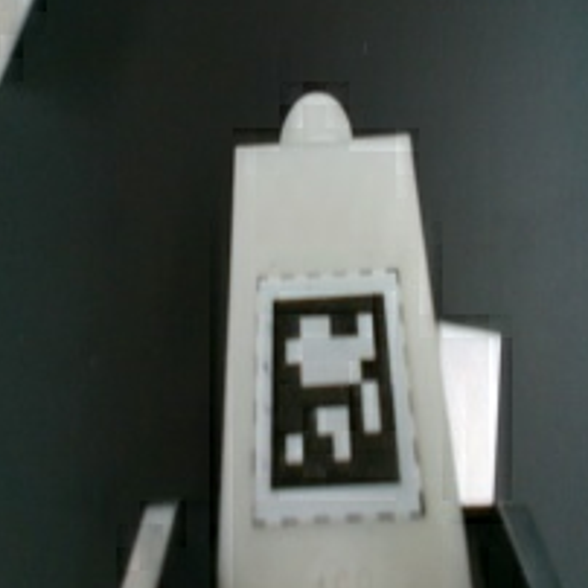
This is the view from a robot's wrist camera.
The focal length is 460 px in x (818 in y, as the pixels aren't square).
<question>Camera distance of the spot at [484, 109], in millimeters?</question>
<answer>About 185 millimeters</answer>
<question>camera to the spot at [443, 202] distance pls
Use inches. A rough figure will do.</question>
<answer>About 7 inches</answer>
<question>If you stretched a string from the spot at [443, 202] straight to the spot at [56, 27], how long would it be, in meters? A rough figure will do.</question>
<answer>About 0.16 meters</answer>
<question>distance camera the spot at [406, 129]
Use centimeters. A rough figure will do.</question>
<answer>About 18 centimeters</answer>
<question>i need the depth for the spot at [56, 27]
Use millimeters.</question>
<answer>About 183 millimeters</answer>
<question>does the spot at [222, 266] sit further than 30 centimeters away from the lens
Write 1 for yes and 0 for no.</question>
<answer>0</answer>
